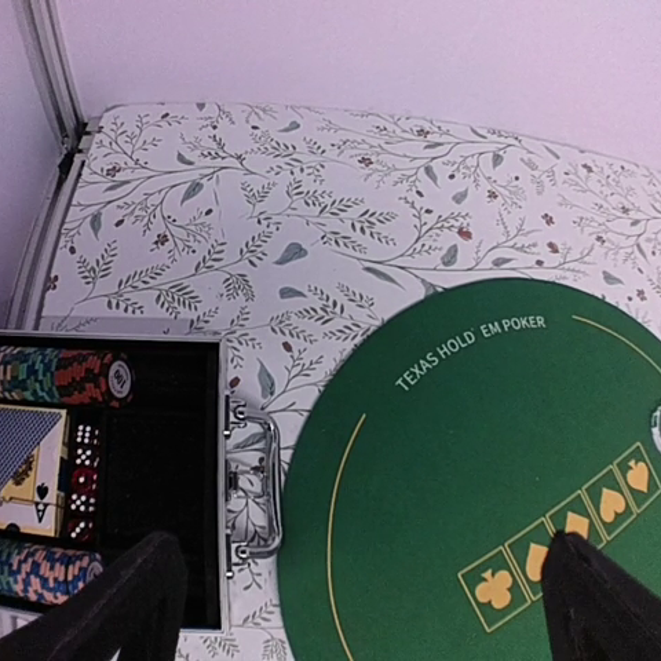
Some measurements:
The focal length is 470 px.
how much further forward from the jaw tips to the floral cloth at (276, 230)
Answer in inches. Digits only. 13.6
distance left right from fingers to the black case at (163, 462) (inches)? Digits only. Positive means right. -5.5
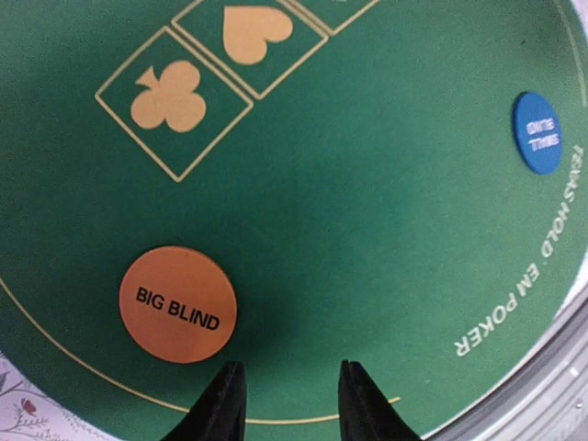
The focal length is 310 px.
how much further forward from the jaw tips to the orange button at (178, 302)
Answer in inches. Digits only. 1.1
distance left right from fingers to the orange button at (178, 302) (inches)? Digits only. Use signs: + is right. -1.8
